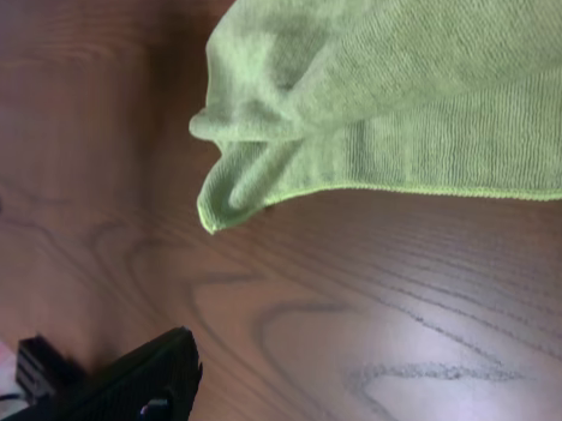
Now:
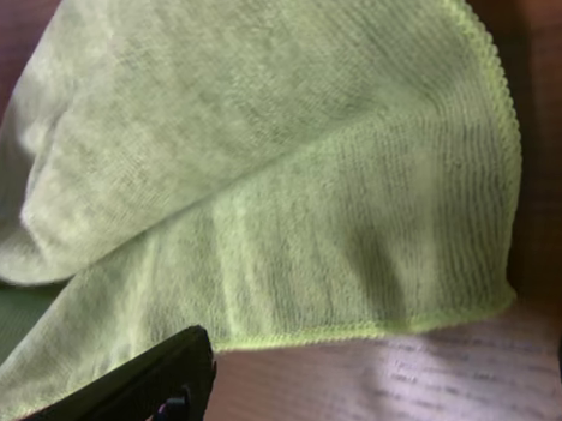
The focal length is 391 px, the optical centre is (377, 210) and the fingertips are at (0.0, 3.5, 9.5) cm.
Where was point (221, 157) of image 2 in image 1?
[455, 81]
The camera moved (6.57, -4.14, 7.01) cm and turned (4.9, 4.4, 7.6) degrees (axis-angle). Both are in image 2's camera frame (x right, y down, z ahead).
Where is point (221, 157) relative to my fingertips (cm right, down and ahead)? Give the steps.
Match in image 1: (455, 81)
Lens distortion: small
Without the rotation = (455, 81) rotated by (-4.9, -4.4, -7.6) degrees = (408, 111)
Shift in x = 408 − 221 = 187 px
Pixels from centre = 408 − 377 = 31 px
Depth = (focal length × move right − pixels from centre × move ahead) ÷ shift = (391 × 6.57 − 31 × 7.01) ÷ 187 = (2568.87 − 217.31) ÷ 187 = 2351.56 ÷ 187 = 12.6 cm
Right of the camera = (x − centre x) × depth ÷ focal length = (221 − 377) × 12.6 ÷ 391 = -5.0 cm
Down from the camera = (y − centre y) × depth ÷ focal length = (157 − 210) × 12.6 ÷ 391 = -1.7 cm
From the fingertips = (right, down, depth) − fingertips = (-5.0, -1.7, 12.6) − (0.0, 3.5, 9.5) = (-5.0, -5.2, 3.1) cm
Between the fingers? no
